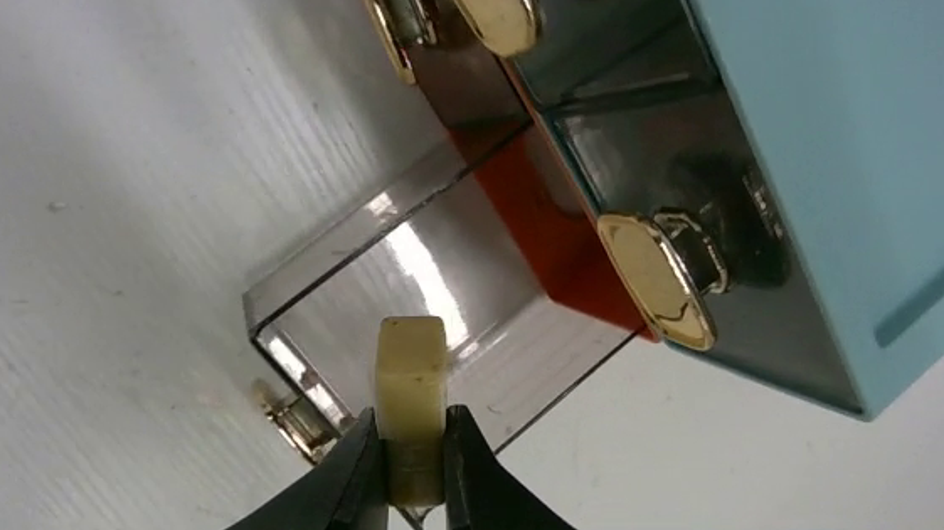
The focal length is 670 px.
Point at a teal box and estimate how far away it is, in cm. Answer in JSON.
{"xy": [843, 128], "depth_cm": 12.3}
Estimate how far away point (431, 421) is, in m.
0.129
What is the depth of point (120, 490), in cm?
23.7
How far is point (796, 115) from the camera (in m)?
0.118
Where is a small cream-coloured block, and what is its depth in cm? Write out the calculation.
Position in the image: (409, 360)
Endpoints: (376, 420), (445, 420)
Size in the image = 445 - 376 = 69 px
Physical size: about 1.3 cm
Distance = focal length * physical size / size in the image = 670 * 1.3 / 69 = 12.6 cm
